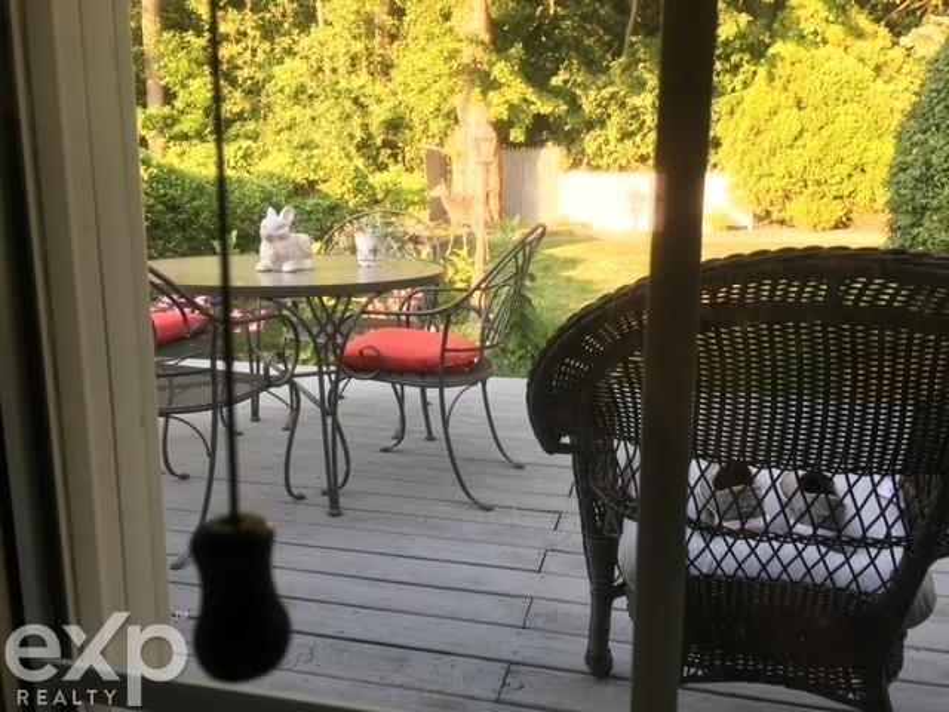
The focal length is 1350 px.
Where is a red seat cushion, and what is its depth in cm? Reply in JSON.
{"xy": [408, 352], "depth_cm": 452.1}
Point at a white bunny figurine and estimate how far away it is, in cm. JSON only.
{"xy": [283, 244], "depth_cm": 458.4}
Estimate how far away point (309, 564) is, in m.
4.020
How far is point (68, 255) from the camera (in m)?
2.928
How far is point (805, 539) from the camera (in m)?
3.041
